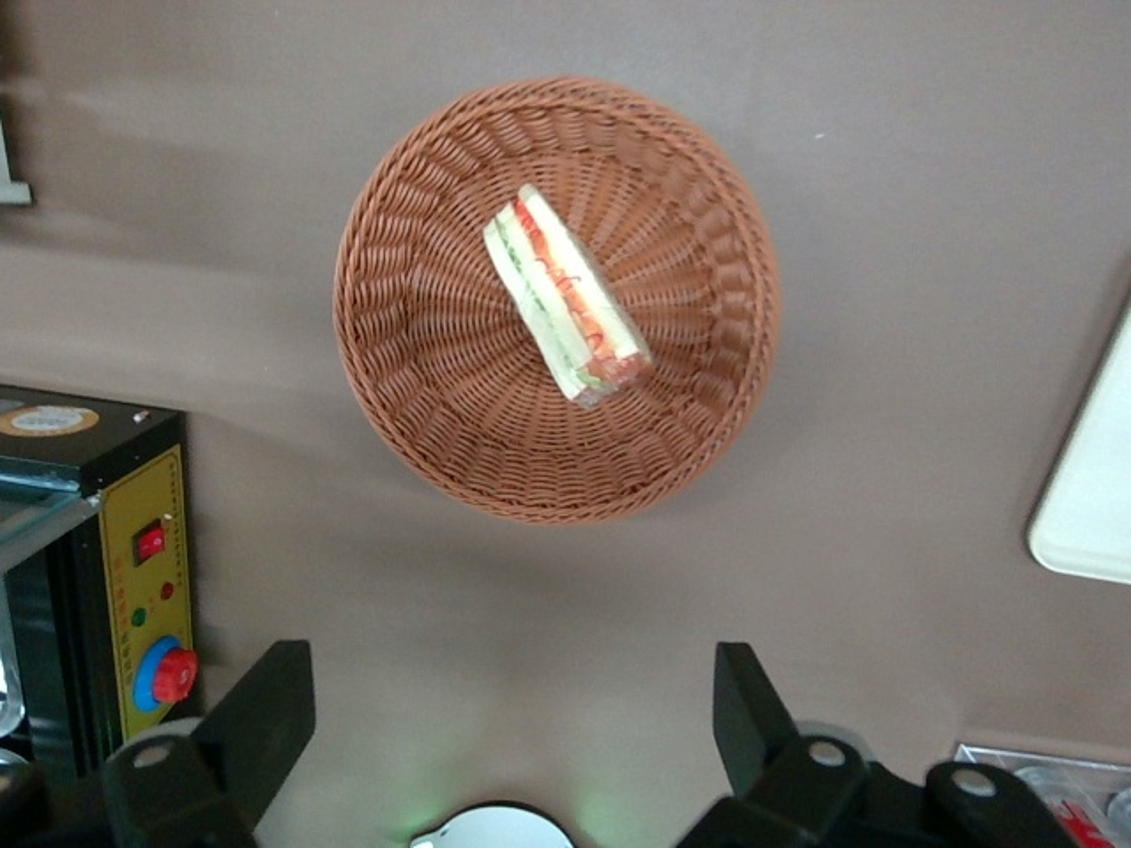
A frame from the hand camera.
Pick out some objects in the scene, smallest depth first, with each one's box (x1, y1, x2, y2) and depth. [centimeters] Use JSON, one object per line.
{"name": "wrapped sandwich", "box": [484, 186, 652, 406], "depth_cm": 38.9}
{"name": "black and yellow machine", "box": [0, 385, 198, 783], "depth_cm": 45.8}
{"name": "brown wicker basket", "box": [334, 78, 779, 523], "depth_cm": 50.8}
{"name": "white tray", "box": [1029, 307, 1131, 583], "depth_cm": 53.6}

